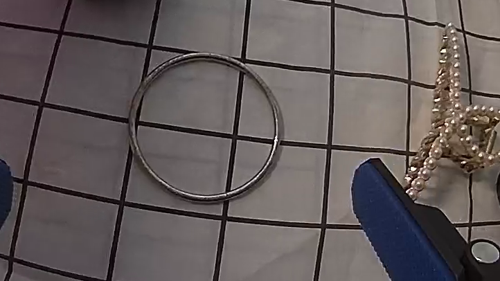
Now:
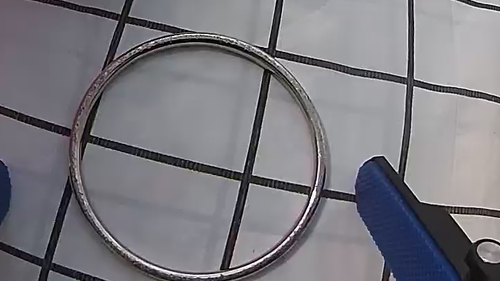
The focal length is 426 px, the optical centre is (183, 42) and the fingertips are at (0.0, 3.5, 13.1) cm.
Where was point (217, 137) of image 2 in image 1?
[215, 114]
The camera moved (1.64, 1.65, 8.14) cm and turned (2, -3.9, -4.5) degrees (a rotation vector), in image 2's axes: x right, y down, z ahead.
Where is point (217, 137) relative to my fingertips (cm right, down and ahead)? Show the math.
Same point in image 1: (215, 114)
Lens distortion: small
With the camera's turn undone = (215, 114) rotated by (-2, 3.9, 4.5) degrees = (238, 133)
Disparity in x = 238 − 217 = 21 px
Pixels from centre = 238 − 183 = 55 px
Depth = (focal length × move right − pixels from centre × move ahead) / disparity = (426 × 1.64 − 55 × 8.14) / 21 = (698.64 − 447.7) / 21 = 250.94 / 21 = 11.9 cm
Right of the camera = (x − centre x) × depth / focal length = (217 − 183) × 11.9 / 426 = 0.9 cm
Down from the camera = (y − centre y) × depth / focal length = (137 − 42) × 11.9 / 426 = 2.7 cm
Offset = (right, down, depth) − fingertips = (0.9, 2.7, 11.9) − (0.0, 3.5, 13.1) = (0.9, -0.8, -1.2) cm
Would the fingertips close on that exact spot? yes
